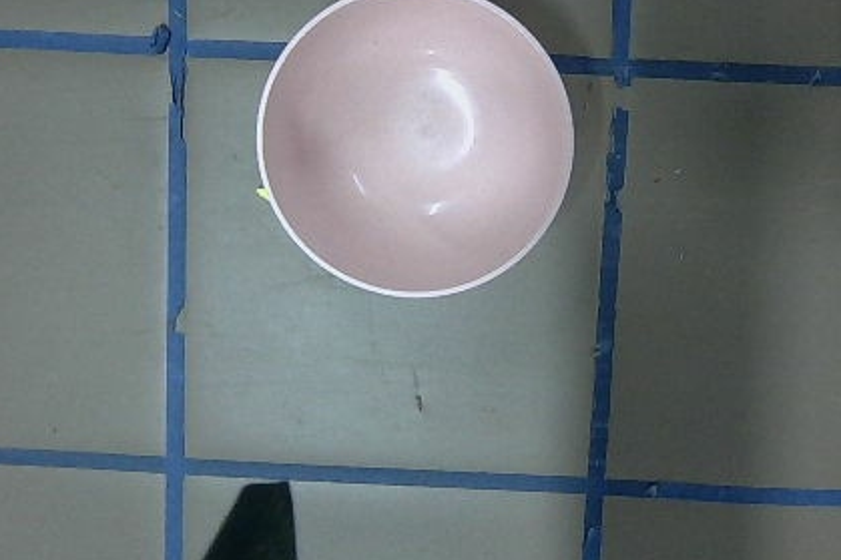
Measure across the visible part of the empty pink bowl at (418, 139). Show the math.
Physical span ≈ 15.0 cm
Edge pixels: (257, 139), (573, 139)
Span in pixels = 573 − 257 = 316 px
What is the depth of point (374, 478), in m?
0.532
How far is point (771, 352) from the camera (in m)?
0.519
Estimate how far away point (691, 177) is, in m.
0.507
